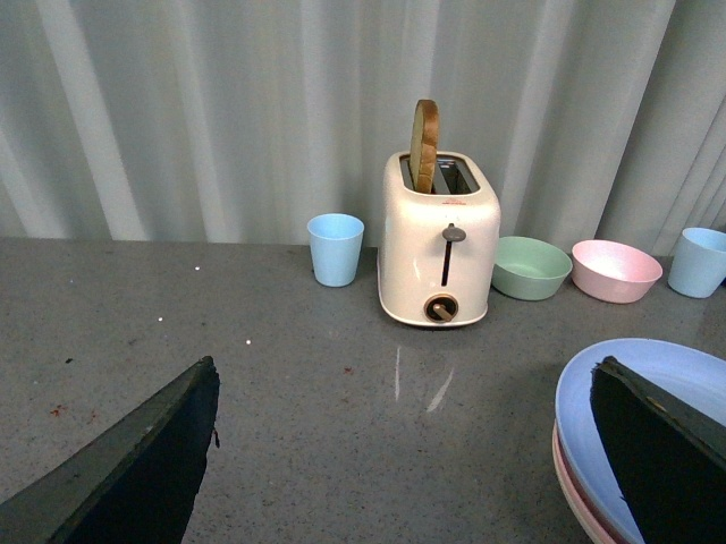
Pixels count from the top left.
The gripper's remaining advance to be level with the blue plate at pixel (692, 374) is 232 mm.
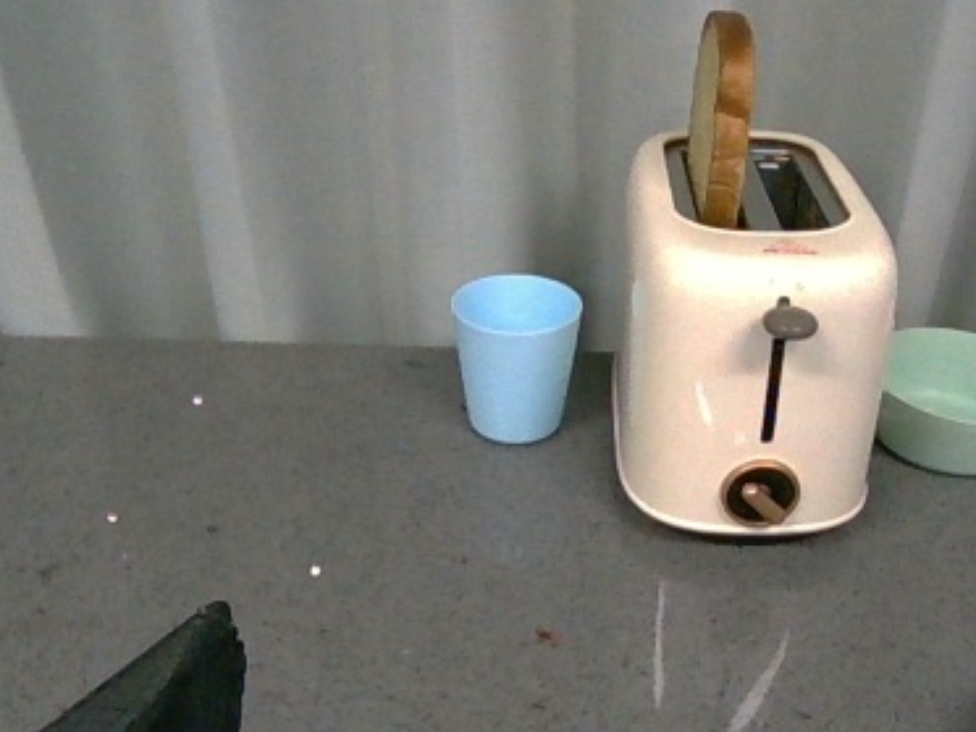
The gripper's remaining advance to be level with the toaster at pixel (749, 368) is 362 mm.
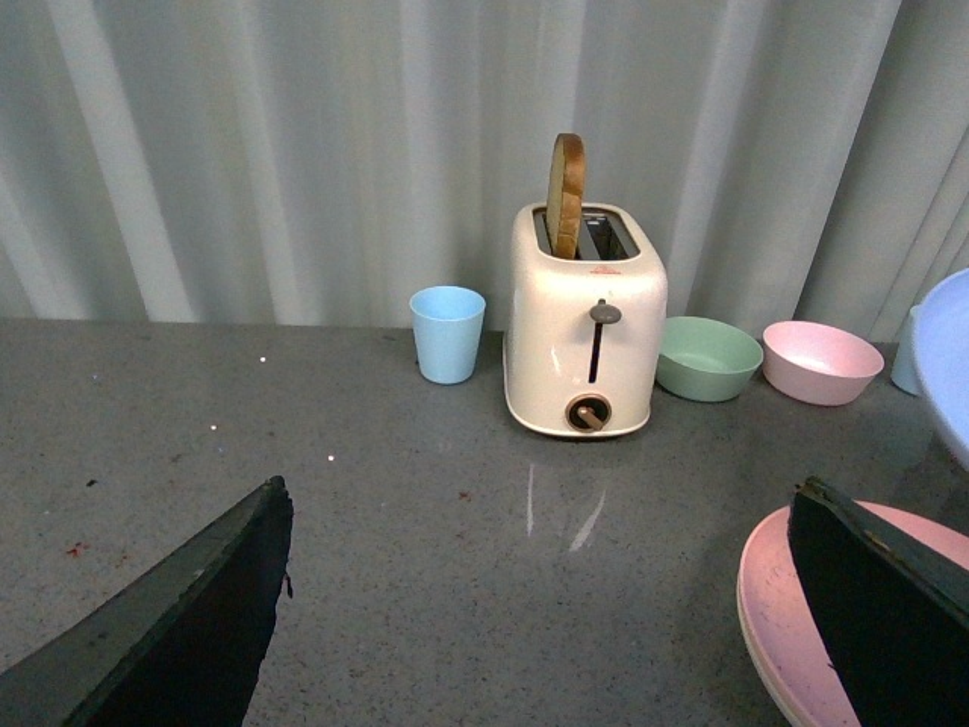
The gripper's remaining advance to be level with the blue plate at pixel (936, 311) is 266 mm.
